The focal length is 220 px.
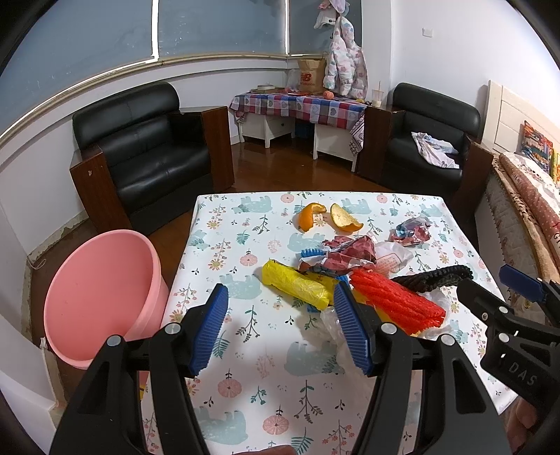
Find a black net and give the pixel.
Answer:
(434, 276)

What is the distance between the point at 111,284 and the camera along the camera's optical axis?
29.2cm

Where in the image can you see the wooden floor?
(280, 171)

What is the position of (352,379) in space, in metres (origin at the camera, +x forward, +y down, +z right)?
(0.164, 0.144, 0.070)

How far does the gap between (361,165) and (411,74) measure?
42.85 inches

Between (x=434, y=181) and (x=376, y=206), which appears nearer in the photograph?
(x=376, y=206)

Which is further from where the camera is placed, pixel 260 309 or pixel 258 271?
pixel 258 271

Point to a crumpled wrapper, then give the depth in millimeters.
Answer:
(410,232), 293 millimeters

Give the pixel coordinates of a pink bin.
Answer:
(98,297)

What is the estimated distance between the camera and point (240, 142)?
2128 mm

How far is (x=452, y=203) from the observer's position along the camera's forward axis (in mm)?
1058

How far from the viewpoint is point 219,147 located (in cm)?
113.8

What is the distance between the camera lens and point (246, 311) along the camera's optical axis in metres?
0.229

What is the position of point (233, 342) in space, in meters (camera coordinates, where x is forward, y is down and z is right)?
(0.199, 0.117, -0.049)

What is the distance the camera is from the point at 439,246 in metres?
0.297

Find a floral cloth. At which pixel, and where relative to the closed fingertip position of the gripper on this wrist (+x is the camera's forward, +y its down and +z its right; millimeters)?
(259, 353), offset (60, 89, -21)

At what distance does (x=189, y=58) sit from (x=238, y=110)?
0.765m

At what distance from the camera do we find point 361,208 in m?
0.370

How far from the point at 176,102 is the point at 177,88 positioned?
25.7cm

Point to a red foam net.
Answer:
(396,301)

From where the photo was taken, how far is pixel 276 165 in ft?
5.471

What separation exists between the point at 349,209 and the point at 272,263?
0.631ft
